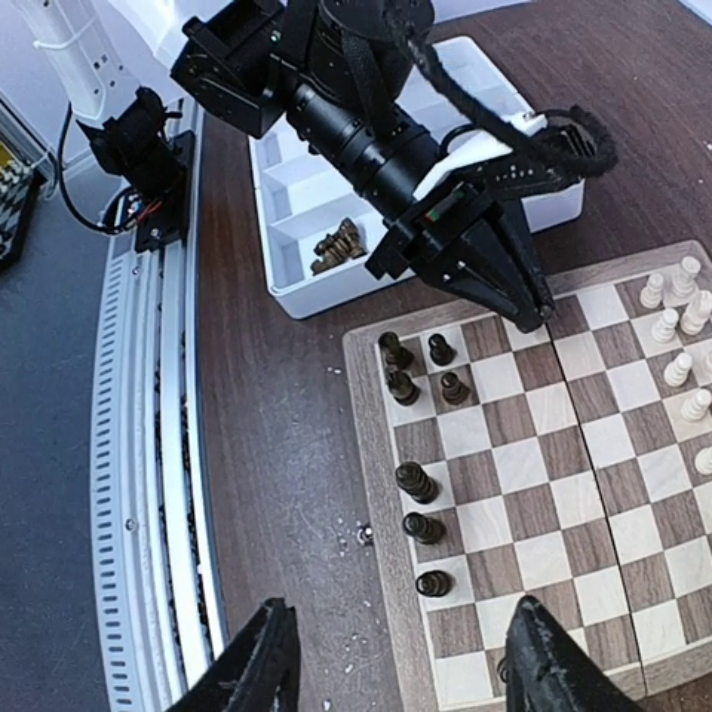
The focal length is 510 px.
Only counting the approach direction, the board located at (573, 503) is forward of the fingertip plane by 16 cm.
I need to move sideways to line up with the board located at (573, 503), and the move is 11 cm to the right.
With the gripper as reference, the dark pawn located at (424, 530) sits to the right.
The camera's distance to the dark pawn located at (424, 530) comes out to 26 cm.
